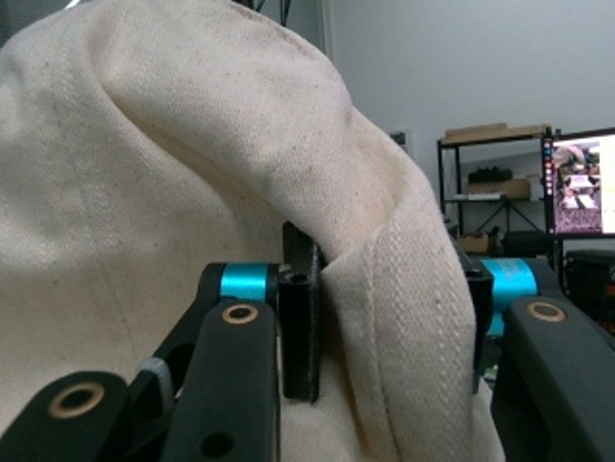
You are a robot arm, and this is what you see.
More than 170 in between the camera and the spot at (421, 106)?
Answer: no
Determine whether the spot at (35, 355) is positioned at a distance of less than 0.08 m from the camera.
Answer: no
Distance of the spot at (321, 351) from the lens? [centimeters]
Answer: 9.2 cm
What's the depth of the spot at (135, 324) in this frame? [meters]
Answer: 0.137 m
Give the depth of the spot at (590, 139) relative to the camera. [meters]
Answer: 1.368 m
